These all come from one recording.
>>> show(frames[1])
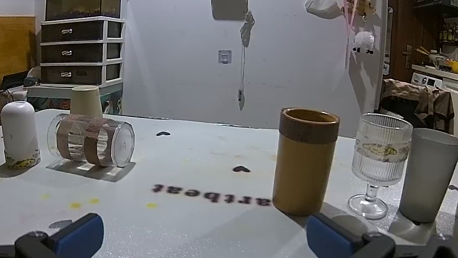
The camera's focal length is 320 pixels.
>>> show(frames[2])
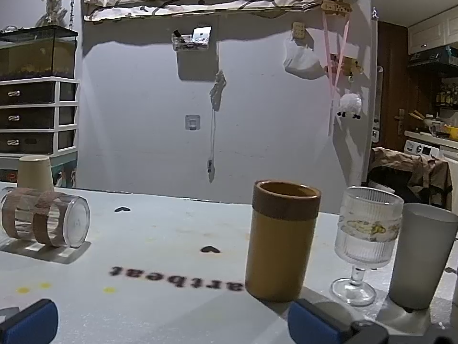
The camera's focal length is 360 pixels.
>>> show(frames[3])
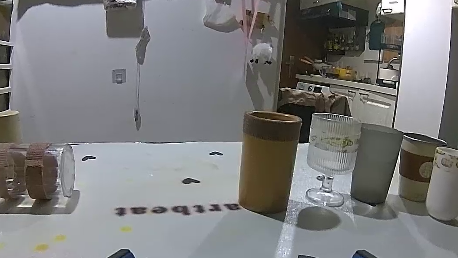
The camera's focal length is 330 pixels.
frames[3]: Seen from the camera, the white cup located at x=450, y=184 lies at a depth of thirty-nine centimetres.
